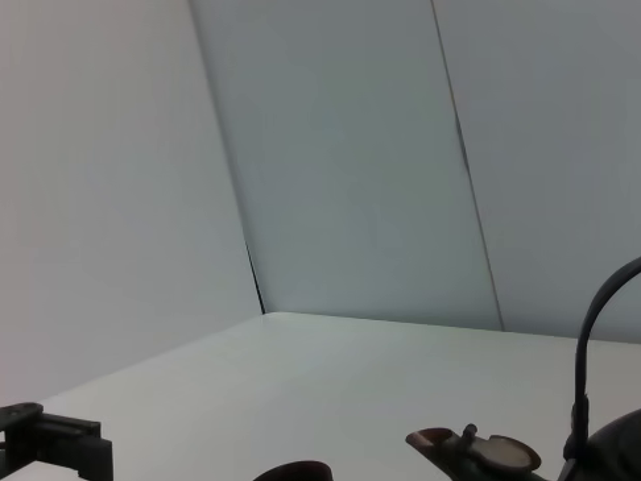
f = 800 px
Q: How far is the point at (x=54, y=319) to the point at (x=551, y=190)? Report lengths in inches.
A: ~22 inches
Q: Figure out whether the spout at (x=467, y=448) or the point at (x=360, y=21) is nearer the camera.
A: the spout at (x=467, y=448)
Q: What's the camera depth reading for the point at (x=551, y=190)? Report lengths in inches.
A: Around 27 inches.
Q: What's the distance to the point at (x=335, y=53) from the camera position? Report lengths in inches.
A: It's 32 inches away.
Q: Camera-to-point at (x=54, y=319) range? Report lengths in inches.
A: Around 35 inches.
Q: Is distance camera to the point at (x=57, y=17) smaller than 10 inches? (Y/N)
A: N.
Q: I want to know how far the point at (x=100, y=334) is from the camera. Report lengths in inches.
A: About 36 inches.
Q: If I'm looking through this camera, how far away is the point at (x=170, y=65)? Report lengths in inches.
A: Roughly 39 inches.
